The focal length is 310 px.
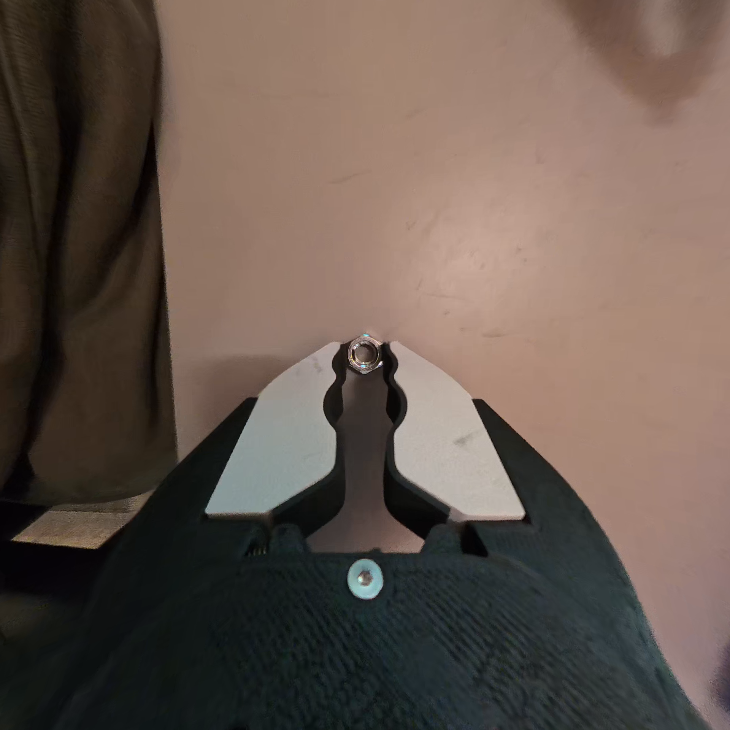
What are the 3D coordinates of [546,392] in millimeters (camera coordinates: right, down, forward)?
(88, 14, 149)

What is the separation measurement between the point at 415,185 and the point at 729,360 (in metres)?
0.170

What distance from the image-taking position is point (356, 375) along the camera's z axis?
14.9 centimetres

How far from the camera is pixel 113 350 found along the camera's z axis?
0.459 ft

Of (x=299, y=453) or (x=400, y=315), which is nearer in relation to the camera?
(x=299, y=453)

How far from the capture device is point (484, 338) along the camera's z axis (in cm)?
14.6

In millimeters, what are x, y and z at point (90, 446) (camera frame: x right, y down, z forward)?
(-138, 41, 154)

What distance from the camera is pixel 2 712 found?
155mm

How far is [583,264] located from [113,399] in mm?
230

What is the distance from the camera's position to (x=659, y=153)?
0.134m

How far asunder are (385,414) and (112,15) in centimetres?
18.5

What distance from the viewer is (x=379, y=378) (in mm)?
149

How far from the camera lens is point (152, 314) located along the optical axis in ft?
0.481

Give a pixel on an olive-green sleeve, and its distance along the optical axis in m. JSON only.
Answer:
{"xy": [79, 237], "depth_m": 0.125}

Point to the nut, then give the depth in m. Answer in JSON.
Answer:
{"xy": [364, 354], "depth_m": 0.144}

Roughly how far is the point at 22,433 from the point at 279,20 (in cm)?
21.5

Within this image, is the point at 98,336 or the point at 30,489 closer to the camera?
the point at 98,336

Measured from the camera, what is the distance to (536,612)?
0.152ft

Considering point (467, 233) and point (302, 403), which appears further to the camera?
point (467, 233)
